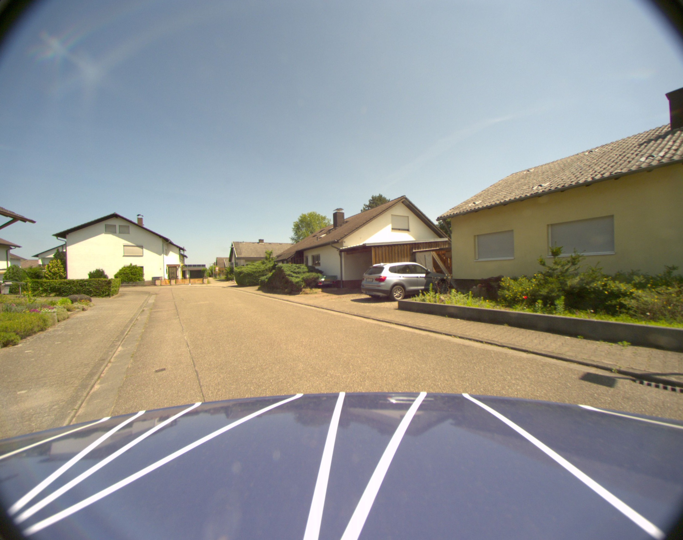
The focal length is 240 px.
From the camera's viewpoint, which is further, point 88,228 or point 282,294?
point 88,228

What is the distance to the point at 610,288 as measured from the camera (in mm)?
5970

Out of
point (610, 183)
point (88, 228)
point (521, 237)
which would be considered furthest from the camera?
point (88, 228)

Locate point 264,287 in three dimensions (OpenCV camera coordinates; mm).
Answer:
(-6525, 1251, 19965)

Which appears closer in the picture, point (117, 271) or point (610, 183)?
point (610, 183)

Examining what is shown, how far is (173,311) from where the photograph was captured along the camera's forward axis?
35.0 ft

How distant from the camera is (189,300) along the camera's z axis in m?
14.4

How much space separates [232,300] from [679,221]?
17.6 meters

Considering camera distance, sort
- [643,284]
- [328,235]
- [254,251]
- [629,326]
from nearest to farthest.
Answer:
[629,326], [643,284], [328,235], [254,251]

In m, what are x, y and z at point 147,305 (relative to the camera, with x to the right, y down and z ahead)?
(-10.95, 1.82, 13.47)

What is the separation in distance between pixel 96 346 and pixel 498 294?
39.6 ft

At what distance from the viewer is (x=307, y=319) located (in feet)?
26.9

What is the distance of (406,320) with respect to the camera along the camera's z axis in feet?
24.1

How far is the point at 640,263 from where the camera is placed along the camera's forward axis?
6951mm

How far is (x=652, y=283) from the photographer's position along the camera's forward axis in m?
5.77

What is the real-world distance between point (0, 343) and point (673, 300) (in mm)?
13841

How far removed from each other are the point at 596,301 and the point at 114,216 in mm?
44261

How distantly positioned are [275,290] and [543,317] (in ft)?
51.0

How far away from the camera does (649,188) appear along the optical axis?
678 cm

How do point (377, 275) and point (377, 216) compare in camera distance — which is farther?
point (377, 216)

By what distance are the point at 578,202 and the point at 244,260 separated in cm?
4292

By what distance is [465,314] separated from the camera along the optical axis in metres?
6.60

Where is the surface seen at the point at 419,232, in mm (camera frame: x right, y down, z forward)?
(6311, -3287, 19852)
